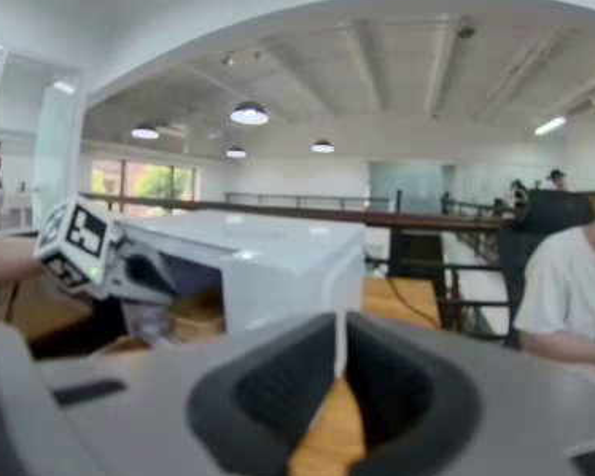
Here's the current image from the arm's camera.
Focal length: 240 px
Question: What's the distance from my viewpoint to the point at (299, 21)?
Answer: 1.10 m or so.

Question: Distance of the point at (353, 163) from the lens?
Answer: Approximately 5.42 m.

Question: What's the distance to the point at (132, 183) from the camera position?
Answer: Estimated at 5.08 m.

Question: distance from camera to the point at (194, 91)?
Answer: It's roughly 4.33 m from the lens.

